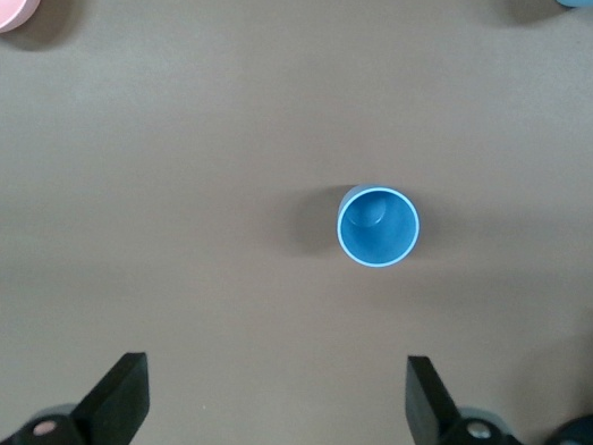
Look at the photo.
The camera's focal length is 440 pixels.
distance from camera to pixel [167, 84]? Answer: Roughly 49.9cm.
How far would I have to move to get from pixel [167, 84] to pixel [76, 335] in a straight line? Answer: The distance is about 34.2cm.
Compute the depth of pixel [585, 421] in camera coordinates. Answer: The camera is 56.7cm from pixel [585, 421].
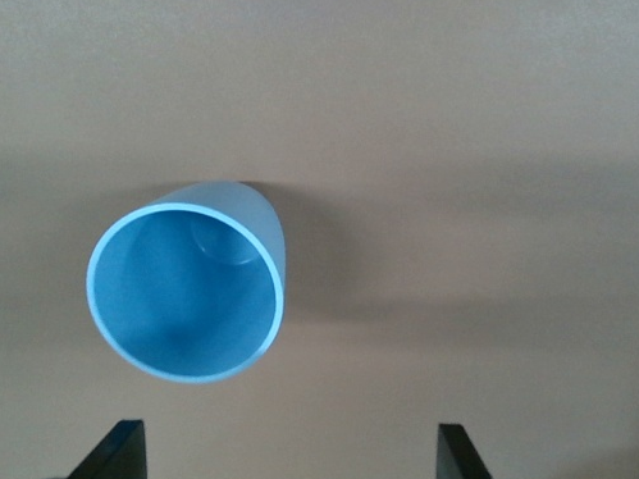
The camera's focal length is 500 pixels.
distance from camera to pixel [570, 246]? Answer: Roughly 29.6cm.
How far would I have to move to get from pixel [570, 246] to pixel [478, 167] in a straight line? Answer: The distance is about 7.7cm.
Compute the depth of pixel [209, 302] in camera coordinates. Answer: The camera is 26.4cm from pixel [209, 302].
